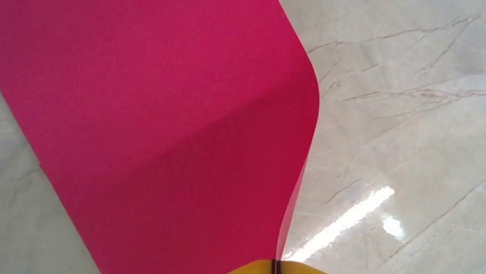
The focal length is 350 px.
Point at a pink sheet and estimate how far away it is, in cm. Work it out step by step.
Location: (157, 81)
Opposite edges: (34, 149), (287, 21)
Apparent size = √((287 - 34)² + (149 - 21)²) = 284 px
Real size ≈ 10.2 cm
Depth = focal length × real size / apparent size = 350 × 10.2 / 284 = 12.6 cm
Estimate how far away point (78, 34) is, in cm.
11.5
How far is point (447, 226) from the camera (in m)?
0.16
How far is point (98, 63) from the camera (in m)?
0.12
